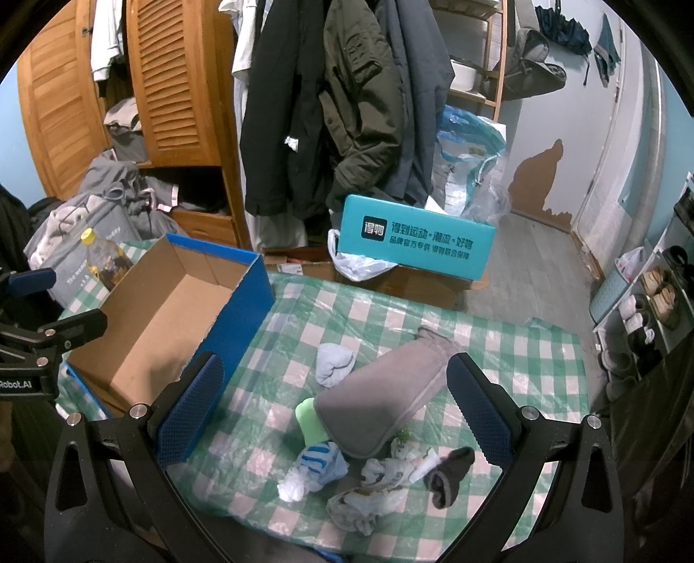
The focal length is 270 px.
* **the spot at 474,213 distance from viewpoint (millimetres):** 545
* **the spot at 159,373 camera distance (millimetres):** 353
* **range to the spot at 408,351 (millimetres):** 337
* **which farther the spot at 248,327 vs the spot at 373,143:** spot at 373,143
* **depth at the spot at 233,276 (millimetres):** 436
